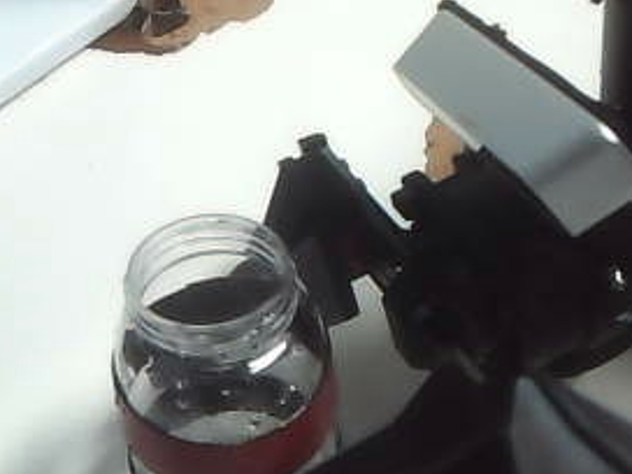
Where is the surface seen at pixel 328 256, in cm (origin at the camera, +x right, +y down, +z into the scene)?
(0.4, 0.6, 33.2)

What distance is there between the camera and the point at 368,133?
47.9 centimetres

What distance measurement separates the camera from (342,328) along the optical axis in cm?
42.3

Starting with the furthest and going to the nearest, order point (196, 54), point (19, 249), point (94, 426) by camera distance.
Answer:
point (196, 54), point (19, 249), point (94, 426)

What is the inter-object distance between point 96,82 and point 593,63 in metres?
0.234

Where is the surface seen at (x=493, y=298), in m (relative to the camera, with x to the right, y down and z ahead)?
(0.046, 0.016, 0.289)

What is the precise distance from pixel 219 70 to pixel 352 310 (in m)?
0.196

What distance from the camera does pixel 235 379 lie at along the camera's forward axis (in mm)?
274

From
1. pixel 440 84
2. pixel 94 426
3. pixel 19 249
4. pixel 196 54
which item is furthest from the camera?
pixel 196 54

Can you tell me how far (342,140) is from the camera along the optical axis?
0.477 metres

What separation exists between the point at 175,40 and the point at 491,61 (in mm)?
275

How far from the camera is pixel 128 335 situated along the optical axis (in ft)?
0.905

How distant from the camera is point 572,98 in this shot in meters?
0.241

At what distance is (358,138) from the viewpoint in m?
0.478

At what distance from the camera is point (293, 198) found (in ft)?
1.101

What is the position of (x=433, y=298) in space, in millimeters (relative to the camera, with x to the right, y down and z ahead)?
(32, 17, 301)

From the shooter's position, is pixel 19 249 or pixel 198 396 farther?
pixel 19 249

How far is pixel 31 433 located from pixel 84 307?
0.055 metres

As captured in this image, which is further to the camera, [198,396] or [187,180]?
[187,180]

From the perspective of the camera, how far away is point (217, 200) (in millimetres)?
452

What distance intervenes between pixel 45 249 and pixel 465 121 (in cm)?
23.2

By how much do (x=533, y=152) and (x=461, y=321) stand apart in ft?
0.213
